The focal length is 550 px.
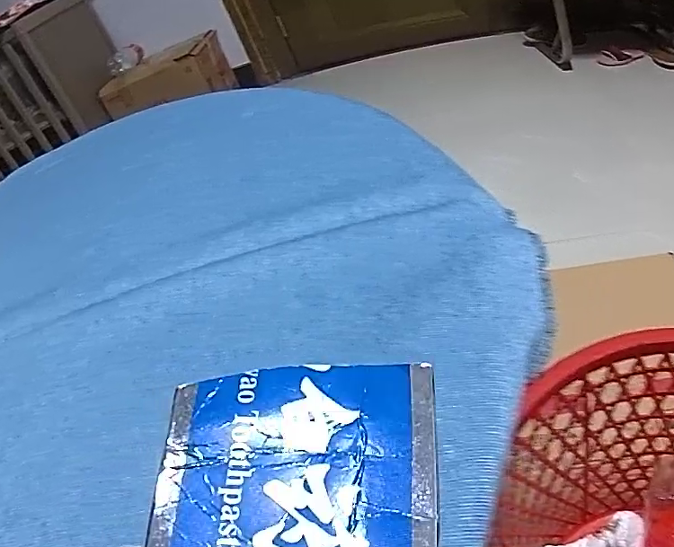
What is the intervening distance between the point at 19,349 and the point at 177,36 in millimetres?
2436

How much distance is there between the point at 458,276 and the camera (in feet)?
0.832

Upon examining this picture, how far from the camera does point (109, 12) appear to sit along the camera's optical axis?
2264mm

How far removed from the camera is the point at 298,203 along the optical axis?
0.345m

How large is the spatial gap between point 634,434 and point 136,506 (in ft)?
0.889

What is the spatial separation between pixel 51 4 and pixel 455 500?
2390 mm

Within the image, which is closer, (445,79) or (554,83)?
(554,83)

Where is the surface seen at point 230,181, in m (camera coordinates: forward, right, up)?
(0.403, -0.076, 0.070)

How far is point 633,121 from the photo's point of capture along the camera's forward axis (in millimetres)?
1532

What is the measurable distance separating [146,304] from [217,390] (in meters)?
0.215

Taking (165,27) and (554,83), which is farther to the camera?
(165,27)

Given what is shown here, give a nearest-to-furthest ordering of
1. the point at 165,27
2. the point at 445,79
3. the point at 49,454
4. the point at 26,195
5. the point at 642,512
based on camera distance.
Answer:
the point at 49,454 < the point at 642,512 < the point at 26,195 < the point at 445,79 < the point at 165,27

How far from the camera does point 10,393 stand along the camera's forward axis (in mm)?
292

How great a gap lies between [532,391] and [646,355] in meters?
0.072

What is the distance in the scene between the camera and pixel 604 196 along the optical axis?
128.0 cm

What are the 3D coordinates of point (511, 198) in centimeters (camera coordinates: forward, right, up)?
(136.9, 44.5, 20.8)

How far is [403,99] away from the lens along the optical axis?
2.018 m

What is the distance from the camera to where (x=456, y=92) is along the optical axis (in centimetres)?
194.9

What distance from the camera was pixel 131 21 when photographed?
7.581 feet

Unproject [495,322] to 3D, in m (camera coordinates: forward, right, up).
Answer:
(0.229, 0.068, -0.019)

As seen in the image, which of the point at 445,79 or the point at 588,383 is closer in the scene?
the point at 588,383

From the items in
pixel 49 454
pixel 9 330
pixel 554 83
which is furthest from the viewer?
pixel 554 83
